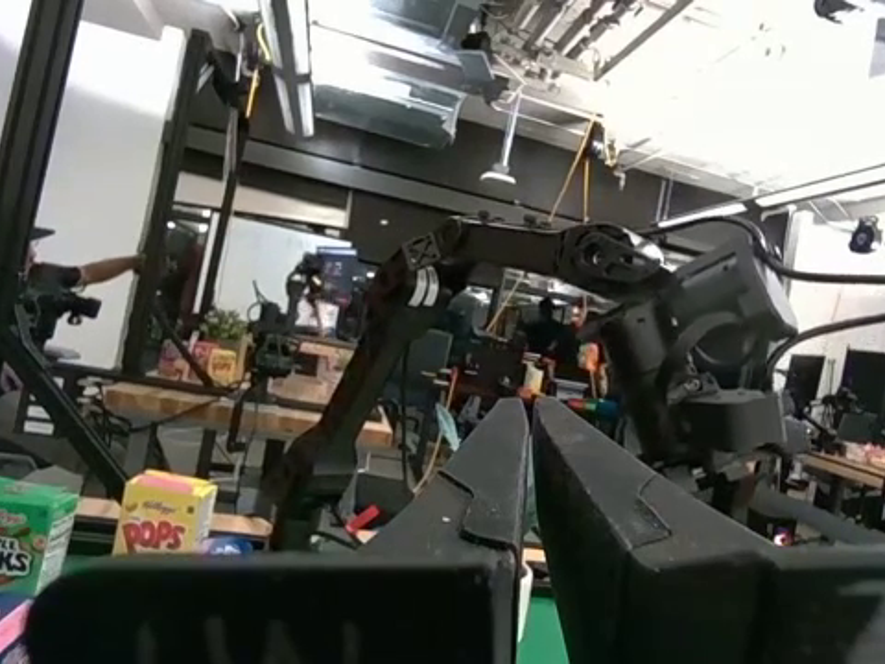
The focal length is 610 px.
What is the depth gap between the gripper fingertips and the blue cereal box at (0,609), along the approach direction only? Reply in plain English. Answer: Measured along the approach axis, the fingertips are short of the blue cereal box at (0,609) by 6.1 inches.
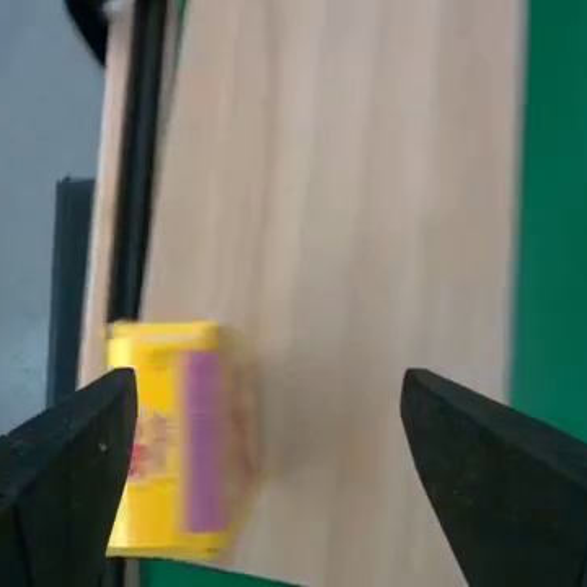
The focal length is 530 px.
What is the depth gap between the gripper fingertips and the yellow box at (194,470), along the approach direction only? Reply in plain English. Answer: Measured along the approach axis, the fingertips are short of the yellow box at (194,470) by 1.3 inches.
